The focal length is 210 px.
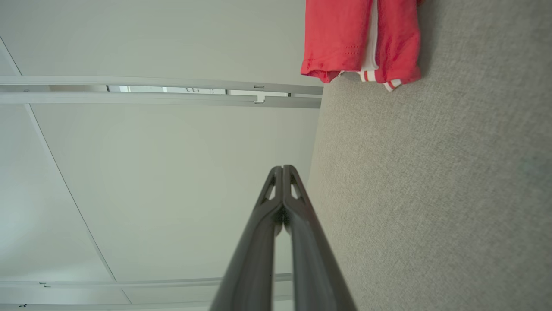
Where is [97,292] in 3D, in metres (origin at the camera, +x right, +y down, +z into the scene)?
(-0.933, 0.726, 1.068)

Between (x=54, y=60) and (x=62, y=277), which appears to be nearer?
(x=54, y=60)

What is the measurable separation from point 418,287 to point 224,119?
685 millimetres

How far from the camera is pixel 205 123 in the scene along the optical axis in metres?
0.74

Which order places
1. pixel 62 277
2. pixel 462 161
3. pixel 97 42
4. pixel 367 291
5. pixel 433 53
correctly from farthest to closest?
pixel 62 277
pixel 97 42
pixel 367 291
pixel 433 53
pixel 462 161

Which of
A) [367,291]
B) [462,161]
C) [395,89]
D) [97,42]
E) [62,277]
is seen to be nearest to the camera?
[462,161]

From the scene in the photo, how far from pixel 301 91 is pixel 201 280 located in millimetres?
1088

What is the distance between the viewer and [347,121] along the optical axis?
0.29 meters

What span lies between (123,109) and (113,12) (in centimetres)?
27.6

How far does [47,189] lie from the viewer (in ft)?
2.52

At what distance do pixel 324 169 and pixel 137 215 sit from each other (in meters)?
0.86

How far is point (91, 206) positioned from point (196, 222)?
1.364 ft

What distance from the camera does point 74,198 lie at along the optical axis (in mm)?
805

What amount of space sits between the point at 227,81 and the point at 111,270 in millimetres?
1078

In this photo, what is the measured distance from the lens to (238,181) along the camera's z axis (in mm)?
866

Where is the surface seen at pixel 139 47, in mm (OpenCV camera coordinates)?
(-396, -316, 610)

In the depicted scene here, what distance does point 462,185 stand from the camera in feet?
0.43

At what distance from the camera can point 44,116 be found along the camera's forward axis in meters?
0.65

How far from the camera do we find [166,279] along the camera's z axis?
1.08 meters

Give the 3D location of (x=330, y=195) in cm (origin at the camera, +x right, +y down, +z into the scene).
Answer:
(9.0, 6.6, 34.3)

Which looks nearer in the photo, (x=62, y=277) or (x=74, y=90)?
(x=74, y=90)

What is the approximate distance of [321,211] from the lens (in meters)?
0.38

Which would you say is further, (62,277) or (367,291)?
(62,277)
